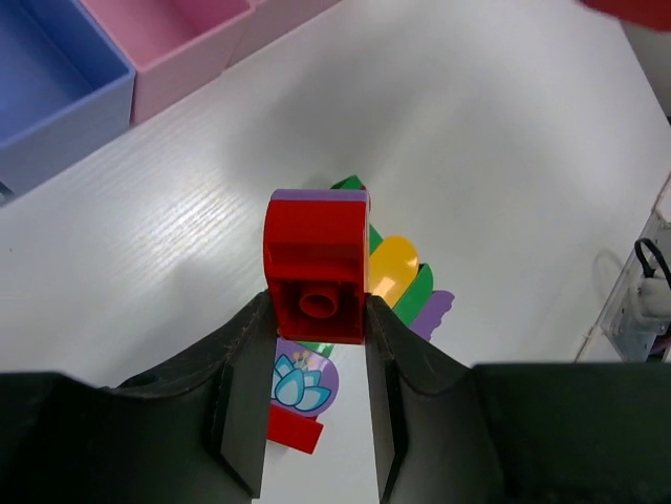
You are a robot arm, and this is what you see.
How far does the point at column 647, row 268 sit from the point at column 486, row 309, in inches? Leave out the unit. 10.1
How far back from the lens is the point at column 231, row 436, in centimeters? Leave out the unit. 8.3
